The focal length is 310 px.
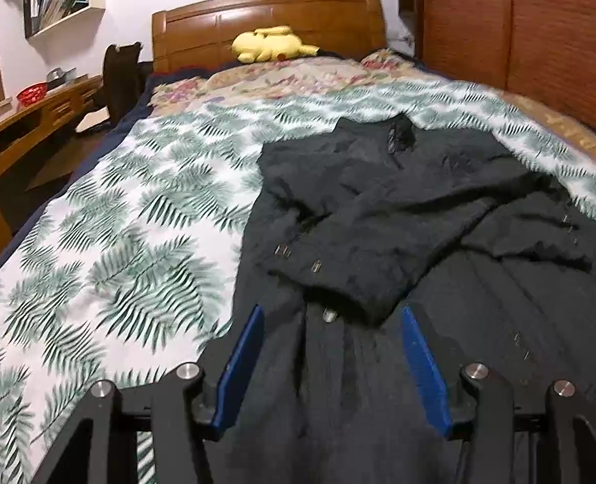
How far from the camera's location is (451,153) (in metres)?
0.476

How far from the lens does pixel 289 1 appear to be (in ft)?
4.829

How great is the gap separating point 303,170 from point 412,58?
4.881 feet

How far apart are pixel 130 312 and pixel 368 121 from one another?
63.5 cm

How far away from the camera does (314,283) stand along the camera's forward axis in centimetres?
26.6

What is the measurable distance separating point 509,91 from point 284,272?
1220mm

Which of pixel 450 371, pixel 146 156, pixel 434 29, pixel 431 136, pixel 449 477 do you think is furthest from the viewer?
pixel 434 29

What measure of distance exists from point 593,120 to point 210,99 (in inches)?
54.65

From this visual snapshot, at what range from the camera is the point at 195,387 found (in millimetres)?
71

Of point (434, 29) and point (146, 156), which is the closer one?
point (146, 156)

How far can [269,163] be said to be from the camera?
471 mm

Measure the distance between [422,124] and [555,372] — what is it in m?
0.643

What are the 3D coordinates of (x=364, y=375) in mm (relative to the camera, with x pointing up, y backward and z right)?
(-95, -203, 45)

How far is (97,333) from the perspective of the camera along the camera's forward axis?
269 mm

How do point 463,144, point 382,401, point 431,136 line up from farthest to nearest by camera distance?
point 431,136, point 463,144, point 382,401

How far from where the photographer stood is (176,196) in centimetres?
48.4

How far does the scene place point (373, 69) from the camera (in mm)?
1390

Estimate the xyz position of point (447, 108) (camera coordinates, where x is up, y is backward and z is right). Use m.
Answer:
(0.368, -0.729, 0.403)

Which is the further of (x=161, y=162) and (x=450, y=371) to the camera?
(x=161, y=162)

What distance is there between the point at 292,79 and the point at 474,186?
3.915 ft

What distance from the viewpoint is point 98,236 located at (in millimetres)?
434

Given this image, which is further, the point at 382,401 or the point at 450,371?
the point at 382,401

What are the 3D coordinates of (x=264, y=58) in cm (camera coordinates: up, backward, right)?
(96.4, -143.8, -20.2)
